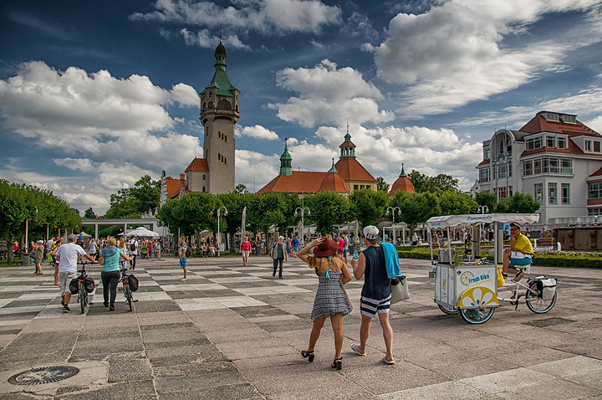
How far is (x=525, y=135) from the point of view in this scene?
62750mm

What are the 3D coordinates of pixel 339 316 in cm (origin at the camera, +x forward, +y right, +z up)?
(579, 50, -149)

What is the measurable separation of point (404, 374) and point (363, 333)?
32.7 inches

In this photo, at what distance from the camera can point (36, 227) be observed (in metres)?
36.3

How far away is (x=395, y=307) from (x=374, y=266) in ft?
16.2

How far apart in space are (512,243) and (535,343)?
9.21ft

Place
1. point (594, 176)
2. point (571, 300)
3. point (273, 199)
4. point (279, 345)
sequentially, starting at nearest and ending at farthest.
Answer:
1. point (279, 345)
2. point (571, 300)
3. point (273, 199)
4. point (594, 176)

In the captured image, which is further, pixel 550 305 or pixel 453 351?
pixel 550 305

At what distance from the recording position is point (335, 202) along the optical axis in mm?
53250

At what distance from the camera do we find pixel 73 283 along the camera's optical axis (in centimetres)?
1016

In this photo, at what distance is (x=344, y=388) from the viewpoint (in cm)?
512

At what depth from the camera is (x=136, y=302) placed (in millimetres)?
11820

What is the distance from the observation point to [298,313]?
1016 centimetres

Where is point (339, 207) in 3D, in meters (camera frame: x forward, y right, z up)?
(53.03, 4.57, -0.93)

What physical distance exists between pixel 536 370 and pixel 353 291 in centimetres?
827

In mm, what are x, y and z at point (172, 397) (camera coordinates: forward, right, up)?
(4883, -1388, -2139)

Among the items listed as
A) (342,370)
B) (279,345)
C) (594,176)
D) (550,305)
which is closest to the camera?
(342,370)

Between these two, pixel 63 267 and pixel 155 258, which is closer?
pixel 63 267

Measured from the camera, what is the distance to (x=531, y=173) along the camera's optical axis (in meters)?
61.4

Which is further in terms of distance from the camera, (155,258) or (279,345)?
(155,258)

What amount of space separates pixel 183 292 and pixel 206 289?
0.88m

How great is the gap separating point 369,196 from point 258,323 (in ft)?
171

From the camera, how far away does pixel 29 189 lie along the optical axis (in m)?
37.8
